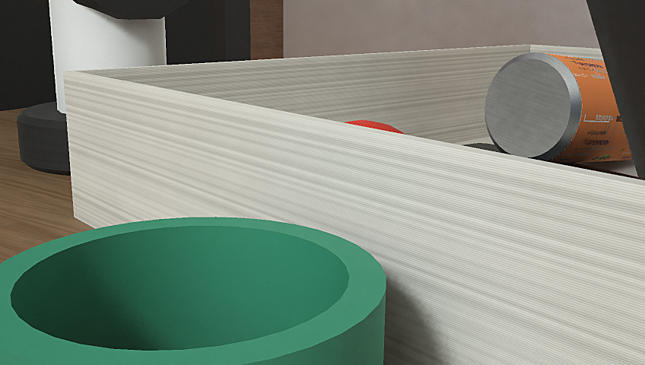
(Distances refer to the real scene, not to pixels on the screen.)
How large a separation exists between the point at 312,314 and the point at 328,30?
332.5 cm

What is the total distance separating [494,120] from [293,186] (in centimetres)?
24.7

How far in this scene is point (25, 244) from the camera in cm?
33.6

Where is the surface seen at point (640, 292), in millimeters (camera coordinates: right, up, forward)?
(66, -23, 151)

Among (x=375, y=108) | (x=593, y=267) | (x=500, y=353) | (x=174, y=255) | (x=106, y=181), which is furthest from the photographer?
(x=375, y=108)

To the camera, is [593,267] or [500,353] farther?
[500,353]

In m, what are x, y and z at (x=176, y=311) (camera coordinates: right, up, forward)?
(-0.042, -0.037, 0.212)

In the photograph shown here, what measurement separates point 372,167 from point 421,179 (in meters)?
0.018

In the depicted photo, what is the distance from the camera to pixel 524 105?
0.432 metres

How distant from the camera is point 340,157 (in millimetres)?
215

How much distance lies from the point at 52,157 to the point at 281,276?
1.000 feet

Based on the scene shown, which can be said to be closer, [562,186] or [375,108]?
[562,186]

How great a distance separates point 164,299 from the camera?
0.210 m

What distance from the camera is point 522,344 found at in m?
0.176

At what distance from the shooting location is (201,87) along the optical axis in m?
0.409

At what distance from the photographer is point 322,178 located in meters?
0.222

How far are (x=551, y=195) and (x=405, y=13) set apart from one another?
3.068 m

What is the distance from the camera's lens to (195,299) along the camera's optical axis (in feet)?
0.698

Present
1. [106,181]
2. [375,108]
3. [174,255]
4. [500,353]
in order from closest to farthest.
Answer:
[500,353] < [174,255] < [106,181] < [375,108]

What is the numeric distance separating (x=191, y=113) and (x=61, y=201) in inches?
6.56

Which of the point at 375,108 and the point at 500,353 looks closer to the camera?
the point at 500,353

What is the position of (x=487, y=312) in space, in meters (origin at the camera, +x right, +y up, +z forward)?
(0.041, -0.032, 0.182)

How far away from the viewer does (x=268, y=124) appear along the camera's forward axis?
239 millimetres
